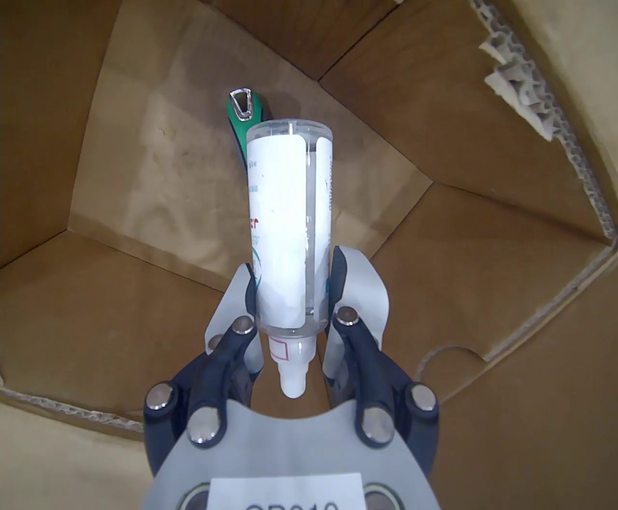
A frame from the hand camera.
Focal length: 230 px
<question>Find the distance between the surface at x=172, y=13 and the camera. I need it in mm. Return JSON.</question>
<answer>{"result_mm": 151}</answer>
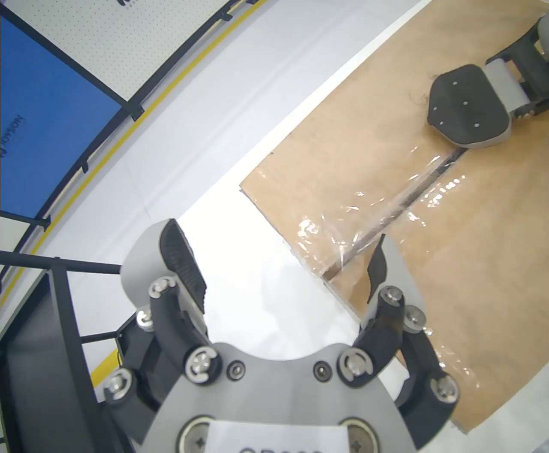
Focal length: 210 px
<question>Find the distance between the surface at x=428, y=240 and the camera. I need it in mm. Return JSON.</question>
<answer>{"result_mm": 127}</answer>
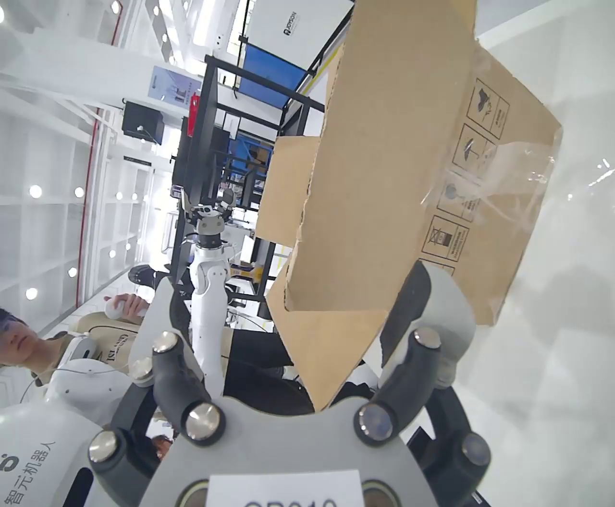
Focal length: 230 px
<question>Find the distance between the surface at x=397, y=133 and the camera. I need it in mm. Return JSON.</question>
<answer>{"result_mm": 147}</answer>
